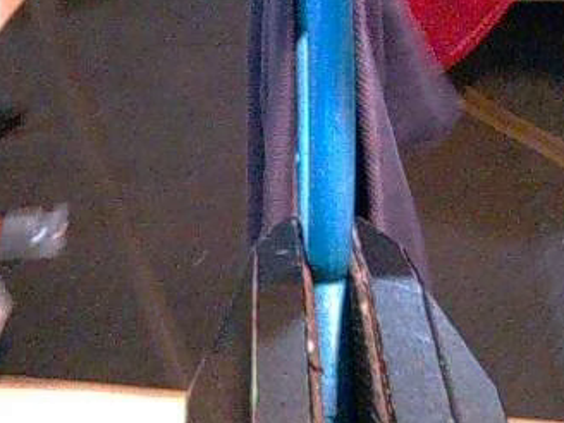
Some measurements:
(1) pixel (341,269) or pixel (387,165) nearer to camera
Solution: pixel (341,269)
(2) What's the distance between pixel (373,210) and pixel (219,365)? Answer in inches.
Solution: 1.6
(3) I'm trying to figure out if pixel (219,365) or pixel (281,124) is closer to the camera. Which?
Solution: pixel (219,365)
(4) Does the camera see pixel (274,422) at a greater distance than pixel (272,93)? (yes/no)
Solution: no
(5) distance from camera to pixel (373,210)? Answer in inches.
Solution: 4.3
